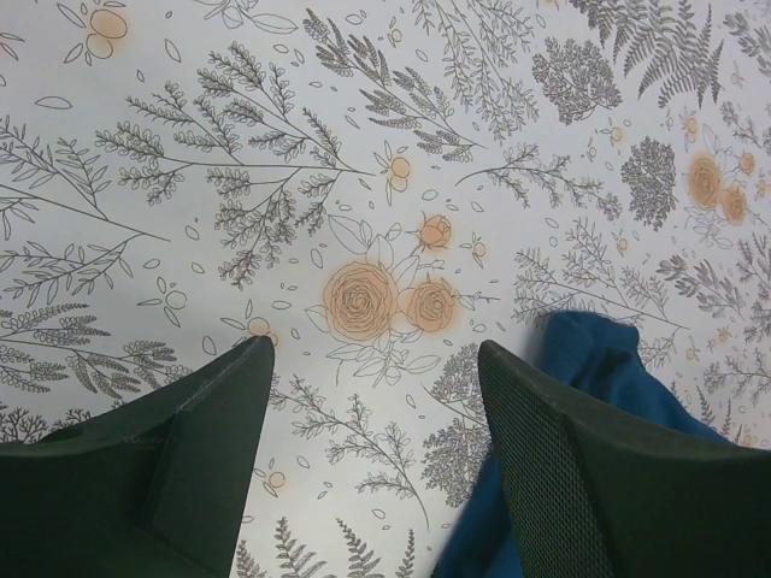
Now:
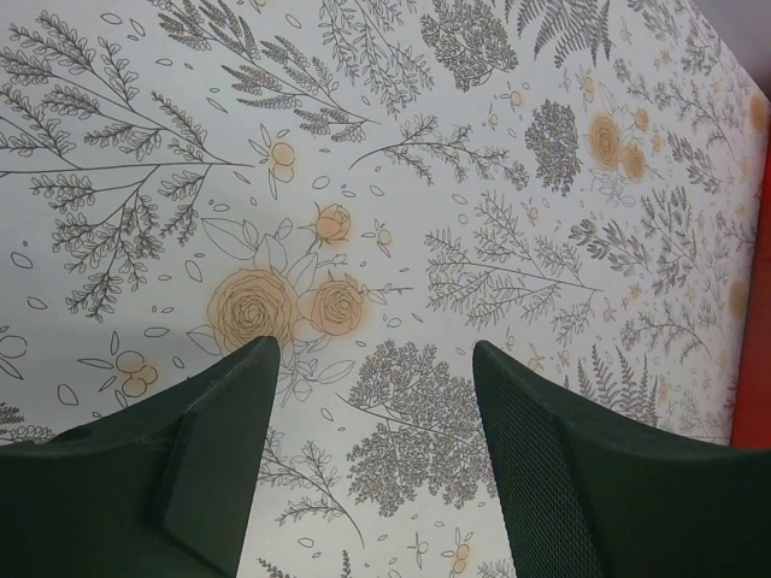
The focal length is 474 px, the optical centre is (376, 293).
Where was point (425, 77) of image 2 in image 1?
[532, 109]
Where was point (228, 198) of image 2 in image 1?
[351, 200]
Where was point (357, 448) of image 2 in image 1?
[433, 437]
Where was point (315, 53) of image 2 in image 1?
[436, 83]
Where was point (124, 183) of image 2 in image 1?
[273, 179]
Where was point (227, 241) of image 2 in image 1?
[346, 236]
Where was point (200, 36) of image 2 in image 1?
[345, 65]
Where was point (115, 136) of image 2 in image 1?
[271, 141]
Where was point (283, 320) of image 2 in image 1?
[384, 311]
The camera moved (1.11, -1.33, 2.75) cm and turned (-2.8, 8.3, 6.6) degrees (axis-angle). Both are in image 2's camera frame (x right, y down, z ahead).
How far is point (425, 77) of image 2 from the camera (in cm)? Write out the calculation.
Match in image 1: (532, 109)
Lens distortion: small
Without the rotation = (532, 109) rotated by (2.8, -8.3, -6.6) degrees = (439, 76)
Parallax in x = 439 - 425 = 14 px
Pixels from centre = 439 - 376 = 63 px
Depth = (focal length * move right - pixels from centre * move ahead) / parallax = (474 * 1.11 - 63 * 2.75) / 14 = (526.14 - 173.25) / 14 = 352.89 / 14 = 25.2 cm
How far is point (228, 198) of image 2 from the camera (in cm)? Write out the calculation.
Match in image 1: (351, 200)
Lens distortion: small
Without the rotation = (351, 200) rotated by (2.8, -8.3, -6.6) degrees = (268, 181)
Parallax in x = 268 - 228 = 40 px
Pixels from centre = 268 - 376 = -108 px
Depth = (focal length * move right - pixels from centre * move ahead) / parallax = (474 * 1.11 - (-108) * 2.75) / 40 = (526.14 - (-297)) / 40 = 823.14 / 40 = 20.6 cm
